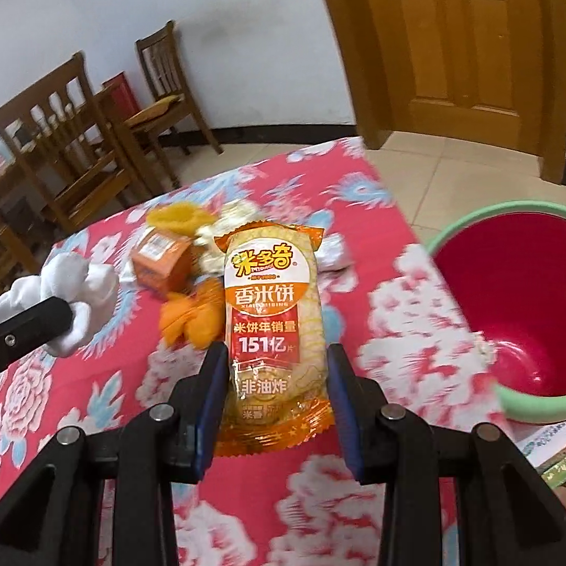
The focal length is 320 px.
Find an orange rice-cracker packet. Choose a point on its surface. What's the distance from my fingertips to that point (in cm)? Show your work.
Where the fingertips would meet: at (279, 358), depth: about 12.9 cm
Orange rice-cracker packet: at (275, 315), depth: about 11.9 cm
Forward = object depth - fingertip depth = 11.9 - 12.9 = -1.0 cm
Right of the fingertips: about -0.1 cm
Down from the fingertips: about -2.0 cm
Total distance = sqrt(forward^2 + right^2 + down^2) = sqrt((-1.0)^2 + (-0.1)^2 + (-2.0)^2) = 2.2 cm
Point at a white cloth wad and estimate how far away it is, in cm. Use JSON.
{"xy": [71, 283], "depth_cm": 13.8}
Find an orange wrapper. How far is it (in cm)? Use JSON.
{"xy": [193, 318], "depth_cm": 25.6}
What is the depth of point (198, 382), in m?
0.092
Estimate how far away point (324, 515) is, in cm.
14.8
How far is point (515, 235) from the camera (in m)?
0.305
